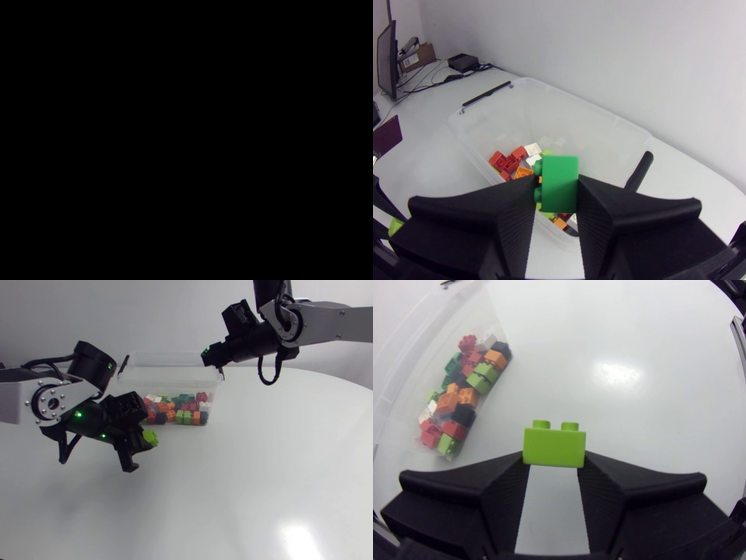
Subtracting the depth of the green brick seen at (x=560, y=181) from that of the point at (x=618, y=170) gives 20 centimeters.
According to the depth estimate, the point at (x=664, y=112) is 43 centimeters from the camera.
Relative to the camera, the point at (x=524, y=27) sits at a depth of 57 centimeters.
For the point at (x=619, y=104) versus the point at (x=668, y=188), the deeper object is the point at (x=619, y=104).
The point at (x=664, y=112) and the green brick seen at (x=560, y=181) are 46 centimeters apart.
